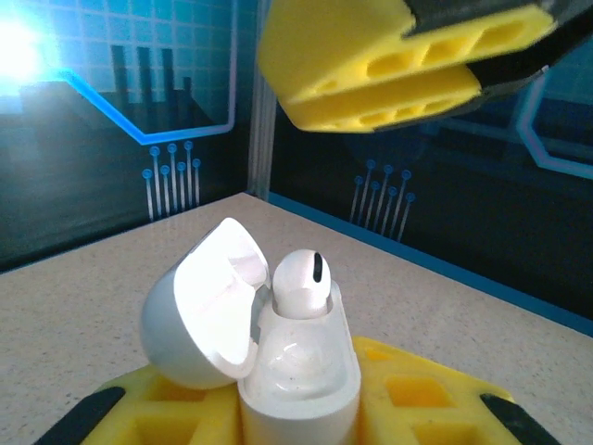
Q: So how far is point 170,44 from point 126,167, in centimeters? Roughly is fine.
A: ~22 centimeters
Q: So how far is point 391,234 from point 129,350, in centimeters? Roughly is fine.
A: ~51 centimeters
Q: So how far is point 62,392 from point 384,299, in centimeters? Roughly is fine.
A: ~40 centimeters
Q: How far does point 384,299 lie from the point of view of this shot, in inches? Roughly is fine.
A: ~21 inches
